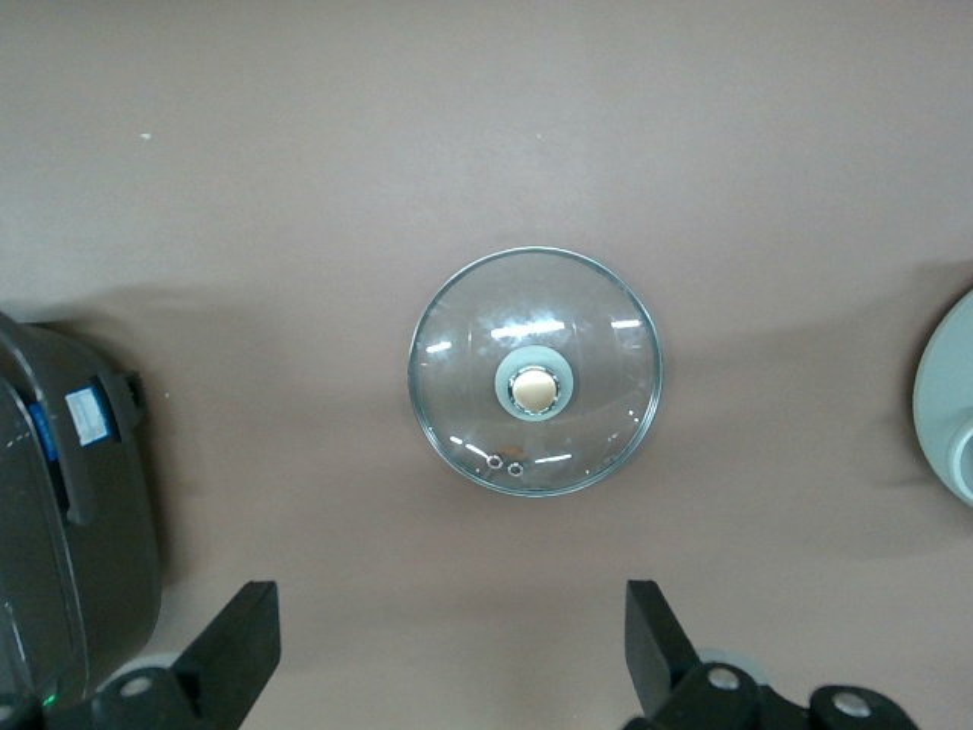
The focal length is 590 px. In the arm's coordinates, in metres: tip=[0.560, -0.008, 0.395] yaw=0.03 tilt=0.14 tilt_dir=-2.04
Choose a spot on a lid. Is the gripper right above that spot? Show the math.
Lid: pixel (535, 358)
Spot straight below the gripper: (508, 350)
Offset right in the image ≈ 0.025 m
Offset up in the image ≈ -0.005 m
Image right, in the arm's axes = (cos(yaw), sin(yaw)) = (cos(0.03), sin(0.03)) = (1.000, 0.030)
Image up, in the arm's axes = (-sin(yaw), cos(yaw)) = (-0.030, 1.000)
Move = offset right * image right + offset up * image up = 0.025 * (1.000, 0.030) + (-0.005) * (-0.030, 1.000) = (0.025, -0.004) m
Goal = tip + move = (0.560, -0.008) + (0.025, -0.004) = (0.585, -0.012) m
Length of the move = sqrt(0.025^2 + (-0.004)^2) = 0.025 m
Lined up (within 0.02 m)? 0.025 >= 0.02, so no
